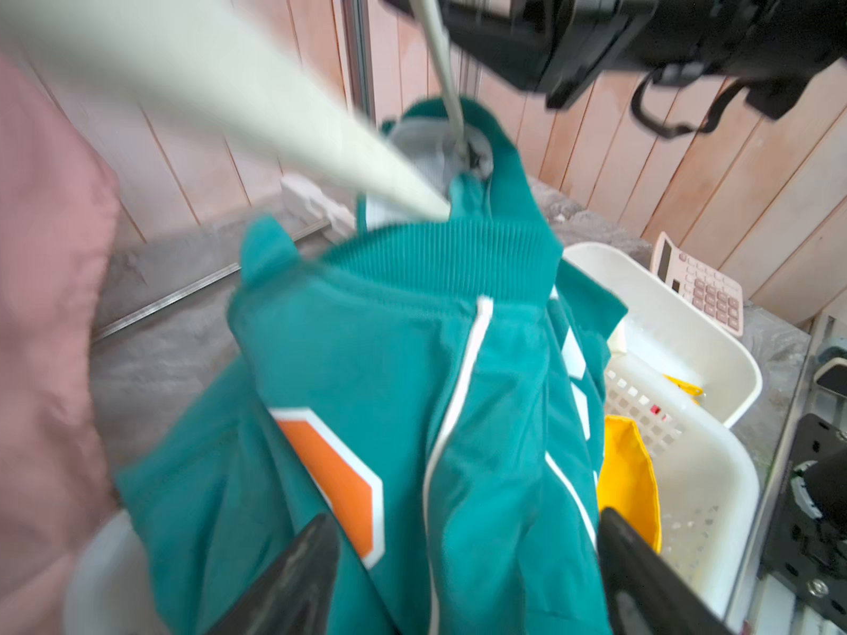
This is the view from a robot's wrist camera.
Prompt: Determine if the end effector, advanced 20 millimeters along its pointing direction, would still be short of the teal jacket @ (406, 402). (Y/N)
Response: Y

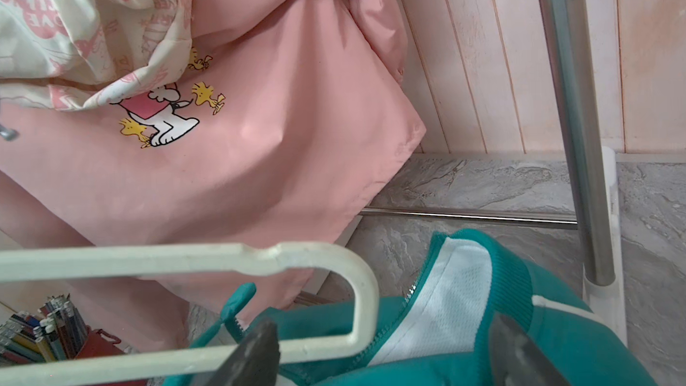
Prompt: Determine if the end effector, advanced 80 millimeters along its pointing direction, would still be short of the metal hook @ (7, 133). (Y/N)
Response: Y

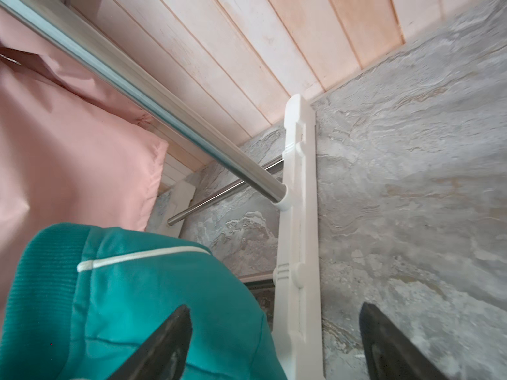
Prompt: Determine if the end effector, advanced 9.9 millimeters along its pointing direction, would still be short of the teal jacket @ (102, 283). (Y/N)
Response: Y

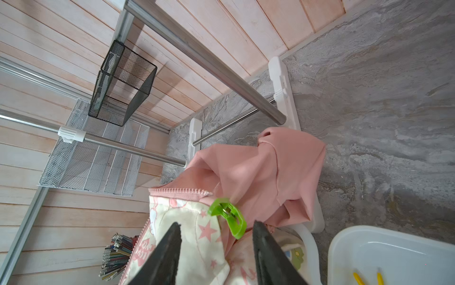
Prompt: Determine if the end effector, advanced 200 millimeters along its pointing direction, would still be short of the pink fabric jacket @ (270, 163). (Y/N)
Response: N

